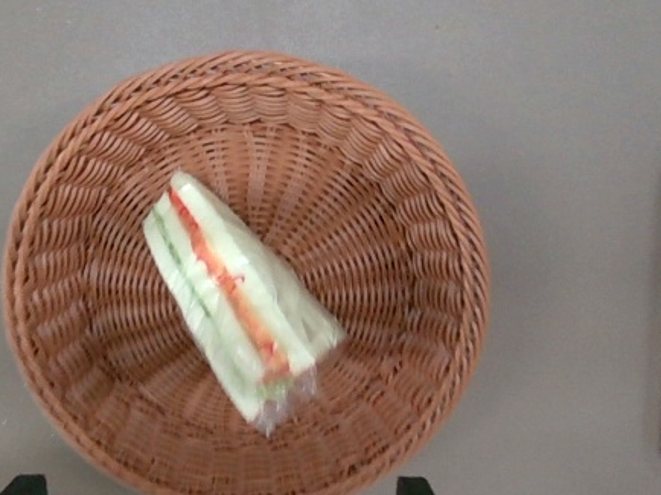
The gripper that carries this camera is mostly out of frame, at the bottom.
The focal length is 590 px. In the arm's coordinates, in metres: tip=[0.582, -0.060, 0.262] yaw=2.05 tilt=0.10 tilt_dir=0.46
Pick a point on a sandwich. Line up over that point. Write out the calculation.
Sandwich: at (238, 305)
Spot straight below the gripper: (245, 324)
Gap right in the picture ≈ -0.004 m
Gap up in the picture ≈ 0.008 m
Picture right, in the arm's axes = (cos(yaw), sin(yaw)) = (cos(2.05), sin(2.05)) = (-0.461, 0.887)
Picture up, in the arm's axes = (-sin(yaw), cos(yaw)) = (-0.887, -0.461)
Move = gap right * picture right + gap up * picture up = -0.004 * (-0.461, 0.887) + 0.008 * (-0.887, -0.461) = (-0.005, -0.007) m
Target = tip + move = (0.582, -0.060) + (-0.005, -0.007) = (0.577, -0.067) m
Distance to move = sqrt((-0.005)^2 + (-0.007)^2) = 0.009 m
Lined up before moving (within 0.02 m)? 0.009 < 0.02, so yes
